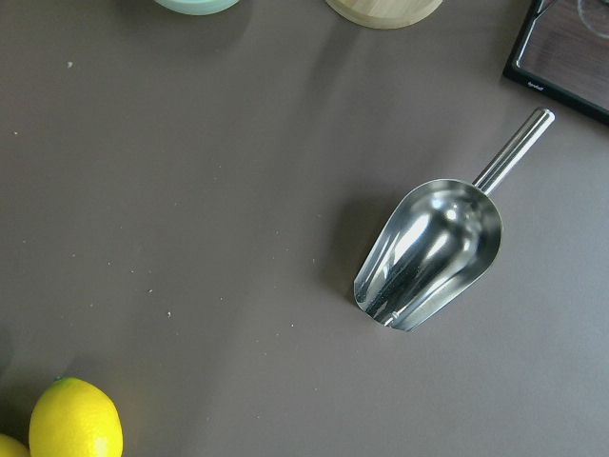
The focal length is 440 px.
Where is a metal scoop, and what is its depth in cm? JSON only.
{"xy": [439, 242], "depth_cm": 40.5}
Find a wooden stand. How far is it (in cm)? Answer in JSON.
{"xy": [398, 16], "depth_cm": 43.7}
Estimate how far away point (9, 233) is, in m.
0.401
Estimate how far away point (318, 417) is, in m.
0.403
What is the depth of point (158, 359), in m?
0.399
